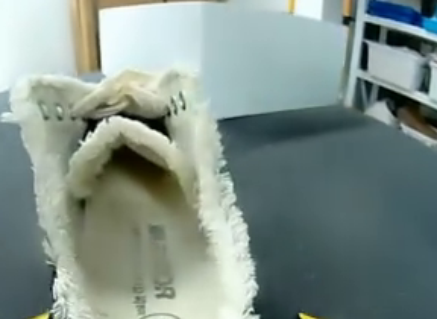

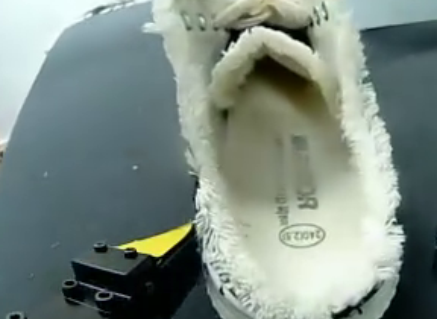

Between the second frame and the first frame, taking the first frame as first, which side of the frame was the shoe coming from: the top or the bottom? The bottom
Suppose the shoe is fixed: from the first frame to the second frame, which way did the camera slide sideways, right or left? Left
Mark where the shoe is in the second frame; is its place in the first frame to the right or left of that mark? Left
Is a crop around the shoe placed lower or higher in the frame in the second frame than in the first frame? Higher
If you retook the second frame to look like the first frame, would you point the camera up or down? Up
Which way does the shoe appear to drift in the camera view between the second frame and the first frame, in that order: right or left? Left
